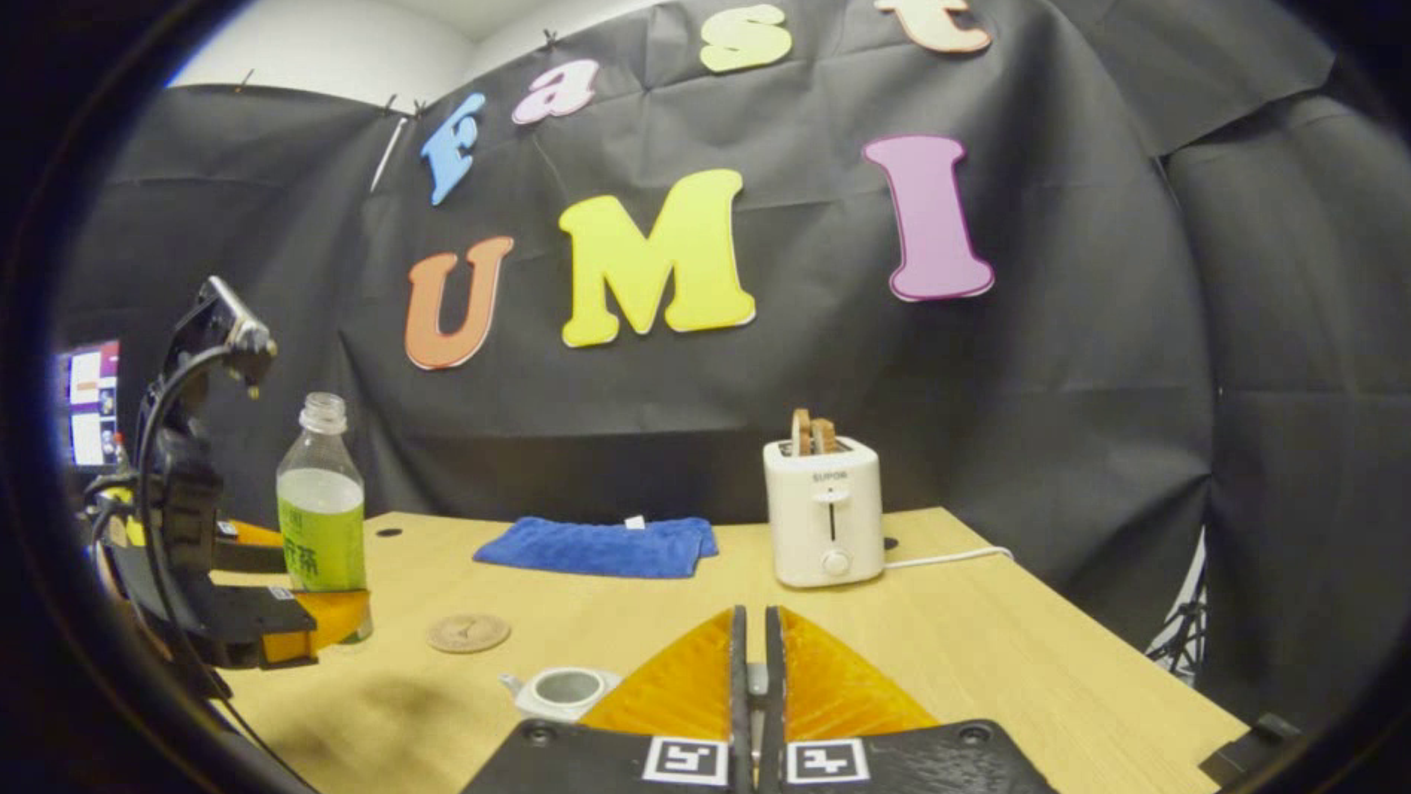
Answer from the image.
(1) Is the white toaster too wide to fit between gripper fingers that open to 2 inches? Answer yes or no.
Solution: yes
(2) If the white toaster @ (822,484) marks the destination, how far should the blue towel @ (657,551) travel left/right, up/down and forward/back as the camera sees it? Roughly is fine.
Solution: 8 inches right, 5 inches up, 6 inches back
